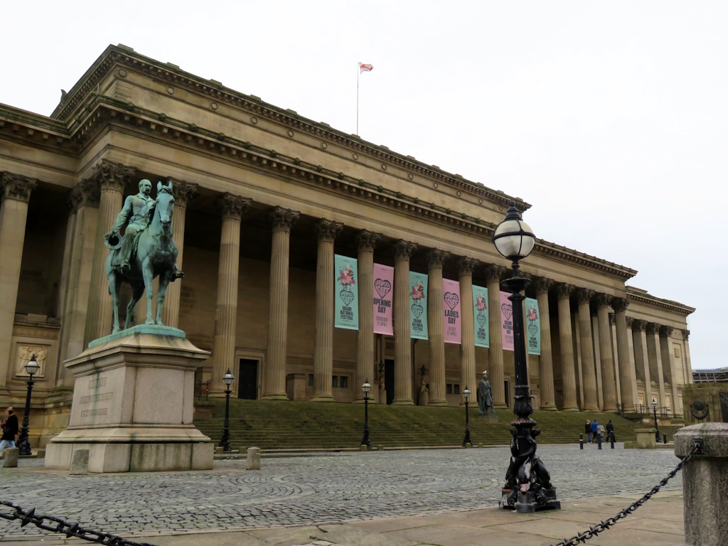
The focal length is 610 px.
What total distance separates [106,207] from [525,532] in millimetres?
28342

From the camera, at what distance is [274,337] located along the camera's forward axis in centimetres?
3538

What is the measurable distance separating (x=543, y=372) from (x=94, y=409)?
42.8 m

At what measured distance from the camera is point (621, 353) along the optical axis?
2366 inches

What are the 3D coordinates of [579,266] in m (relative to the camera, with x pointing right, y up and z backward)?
(20.44, 0.57, -57.44)

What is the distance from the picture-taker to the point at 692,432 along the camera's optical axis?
479 centimetres

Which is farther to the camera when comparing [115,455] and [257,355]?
[257,355]

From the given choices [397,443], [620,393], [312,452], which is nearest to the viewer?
[312,452]

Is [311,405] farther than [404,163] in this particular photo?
No

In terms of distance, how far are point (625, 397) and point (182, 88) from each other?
49.2 metres

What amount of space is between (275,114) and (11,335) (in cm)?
2025

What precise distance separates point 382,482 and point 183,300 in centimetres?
3071

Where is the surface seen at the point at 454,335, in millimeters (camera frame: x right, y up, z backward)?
(6499, -4511, -43469)

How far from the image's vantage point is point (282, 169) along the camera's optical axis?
121 ft

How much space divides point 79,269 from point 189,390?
63.8ft

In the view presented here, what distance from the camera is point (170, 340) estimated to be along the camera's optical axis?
15141 millimetres

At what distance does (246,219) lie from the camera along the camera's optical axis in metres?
40.2

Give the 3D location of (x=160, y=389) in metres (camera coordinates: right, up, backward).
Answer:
(-4.91, -2.82, -14.62)

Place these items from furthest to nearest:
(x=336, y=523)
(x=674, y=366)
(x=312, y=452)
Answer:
(x=674, y=366) → (x=312, y=452) → (x=336, y=523)

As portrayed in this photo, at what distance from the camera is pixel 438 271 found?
4441 centimetres

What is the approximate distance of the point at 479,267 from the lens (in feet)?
162

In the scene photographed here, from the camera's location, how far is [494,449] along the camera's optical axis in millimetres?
30172

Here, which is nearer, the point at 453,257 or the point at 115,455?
the point at 115,455
